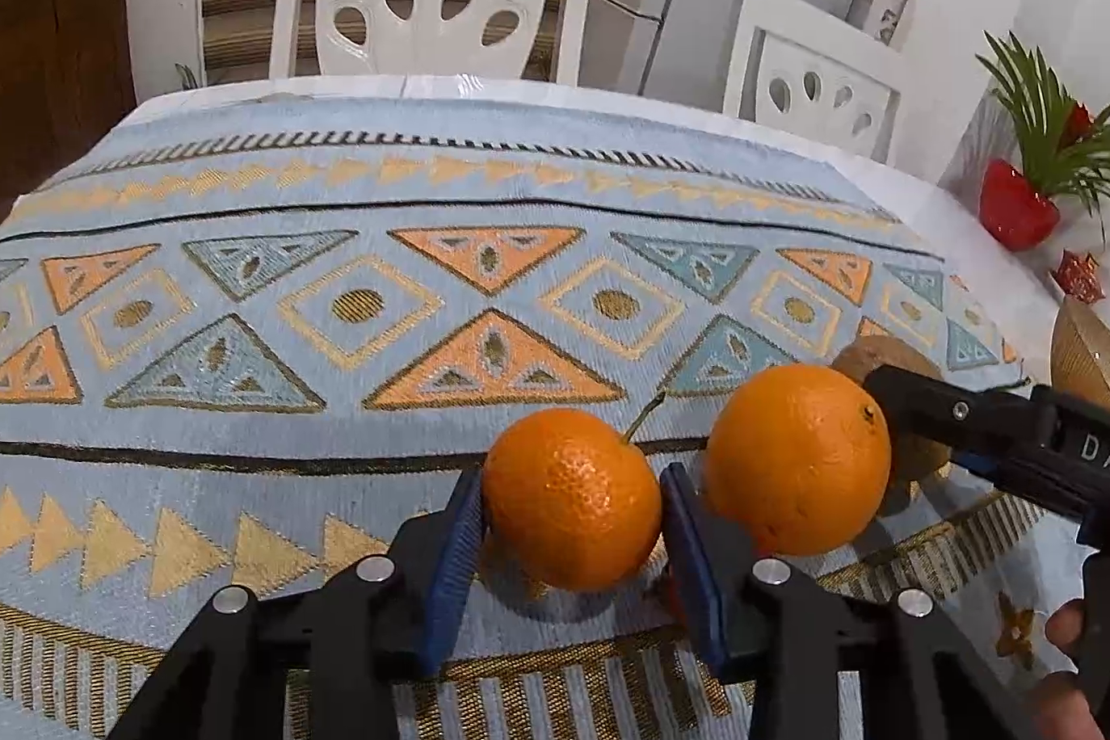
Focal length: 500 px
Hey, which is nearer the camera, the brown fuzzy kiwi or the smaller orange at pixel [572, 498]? the smaller orange
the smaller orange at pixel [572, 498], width approximately 0.04 m
